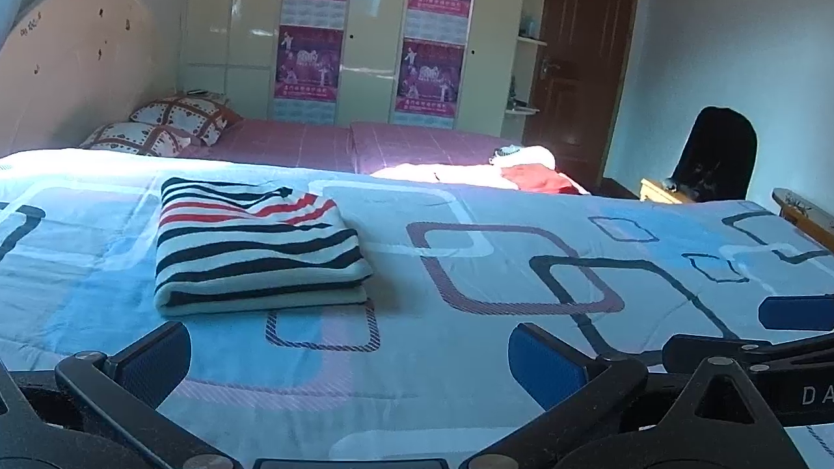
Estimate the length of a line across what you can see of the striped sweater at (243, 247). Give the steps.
True size ≈ 22.6 cm
Opposite edges: (157, 245), (360, 251)
Apparent size = √((360 - 157)² + (251 - 245)²) = 203 px
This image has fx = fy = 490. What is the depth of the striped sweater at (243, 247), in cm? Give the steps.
Distance from the camera = focal length · true size / apparent size = 490 · 22.6 / 203 = 54.6 cm
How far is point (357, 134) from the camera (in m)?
2.322
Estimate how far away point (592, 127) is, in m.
3.679
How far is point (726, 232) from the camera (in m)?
0.854
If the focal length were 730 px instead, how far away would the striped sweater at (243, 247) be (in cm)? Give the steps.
Distance from the camera = focal length · true size / apparent size = 730 · 22.6 / 203 = 81.3 cm
